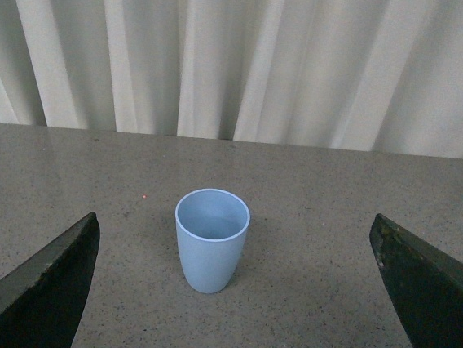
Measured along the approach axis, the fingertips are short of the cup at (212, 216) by 221 millimeters.
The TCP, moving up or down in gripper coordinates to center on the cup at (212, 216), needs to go 185 millimeters down.
